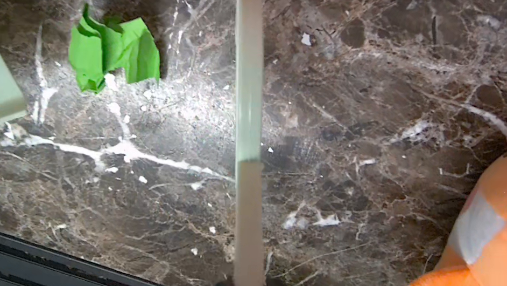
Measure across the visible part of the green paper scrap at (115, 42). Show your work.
Actual size ≈ 5.1 cm
Endpoints: (69, 53), (151, 34)
Size in the image = √((151 - 69)² + (53 - 34)²) = 84 px
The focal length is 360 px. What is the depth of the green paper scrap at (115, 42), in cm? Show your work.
Distance = focal length × actual size / size in the image = 360 × 5.1 / 84 = 21.9 cm
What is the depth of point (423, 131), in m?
0.250
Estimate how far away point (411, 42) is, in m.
0.231
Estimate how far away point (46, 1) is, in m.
0.239
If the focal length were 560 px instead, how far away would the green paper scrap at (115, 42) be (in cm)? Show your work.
Distance = focal length × actual size / size in the image = 560 × 5.1 / 84 = 34.0 cm
